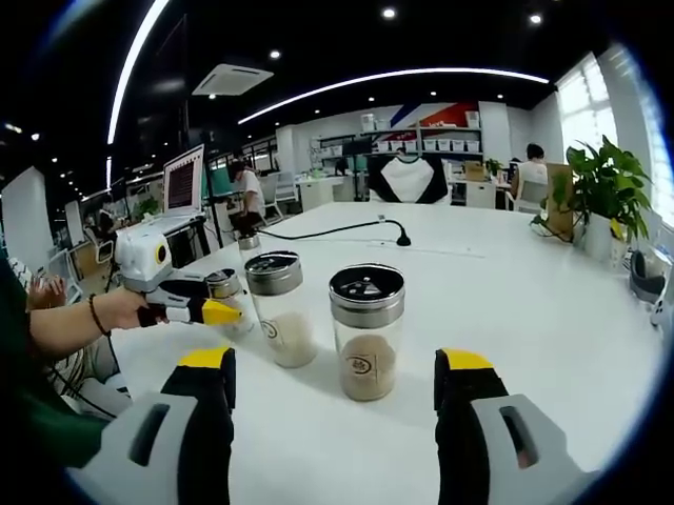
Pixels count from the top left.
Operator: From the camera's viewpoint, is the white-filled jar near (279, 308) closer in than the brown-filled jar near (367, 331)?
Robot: No.
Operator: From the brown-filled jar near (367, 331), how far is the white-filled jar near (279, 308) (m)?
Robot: About 0.088 m apart.
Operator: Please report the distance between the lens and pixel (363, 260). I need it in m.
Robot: Roughly 0.472 m from the viewpoint.
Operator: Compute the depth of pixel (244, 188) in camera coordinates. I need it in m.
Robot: Pixel (244, 188) sits about 2.134 m away.
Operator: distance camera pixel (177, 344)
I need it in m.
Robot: Roughly 0.248 m.
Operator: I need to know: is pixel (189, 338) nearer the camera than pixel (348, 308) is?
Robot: No.
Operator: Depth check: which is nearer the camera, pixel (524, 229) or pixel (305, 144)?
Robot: That's pixel (524, 229).
